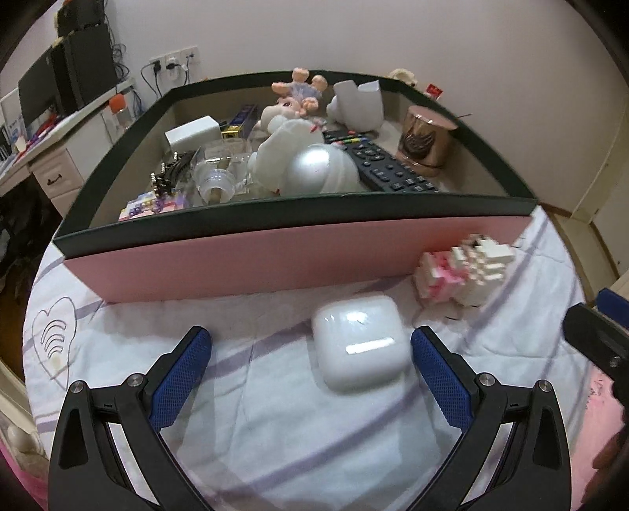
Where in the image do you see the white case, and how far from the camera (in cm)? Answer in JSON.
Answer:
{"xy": [356, 344], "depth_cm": 9.3}

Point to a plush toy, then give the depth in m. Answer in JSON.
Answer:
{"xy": [282, 130], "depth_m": 0.122}

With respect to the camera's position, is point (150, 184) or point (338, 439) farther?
point (150, 184)

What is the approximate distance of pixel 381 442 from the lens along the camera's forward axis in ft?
0.262

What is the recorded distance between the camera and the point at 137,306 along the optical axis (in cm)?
11.0

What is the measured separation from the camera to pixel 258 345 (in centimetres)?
10.6

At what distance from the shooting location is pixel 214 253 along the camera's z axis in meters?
0.090

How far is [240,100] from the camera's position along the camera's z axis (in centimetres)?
22.5

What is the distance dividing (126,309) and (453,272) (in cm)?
17.5

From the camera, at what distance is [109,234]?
7.3 centimetres

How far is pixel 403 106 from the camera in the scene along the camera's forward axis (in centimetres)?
23.5

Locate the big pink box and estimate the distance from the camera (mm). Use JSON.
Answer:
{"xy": [274, 260], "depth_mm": 98}

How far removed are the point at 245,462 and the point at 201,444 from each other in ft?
0.069

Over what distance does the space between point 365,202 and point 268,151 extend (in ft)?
0.236

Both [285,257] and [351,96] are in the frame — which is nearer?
[285,257]

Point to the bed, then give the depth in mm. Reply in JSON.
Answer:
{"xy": [274, 452], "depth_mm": 77}

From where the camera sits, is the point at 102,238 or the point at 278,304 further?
the point at 278,304

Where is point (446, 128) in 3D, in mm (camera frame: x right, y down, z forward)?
(109, -103, 149)

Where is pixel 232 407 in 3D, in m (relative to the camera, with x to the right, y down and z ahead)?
(-0.033, 0.065, 0.088)

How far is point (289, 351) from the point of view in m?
0.106

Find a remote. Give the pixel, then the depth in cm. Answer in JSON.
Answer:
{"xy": [377, 161], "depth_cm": 16.6}

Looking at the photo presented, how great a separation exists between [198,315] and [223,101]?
0.238 m

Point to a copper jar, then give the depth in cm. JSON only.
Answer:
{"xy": [425, 138], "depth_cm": 16.2}
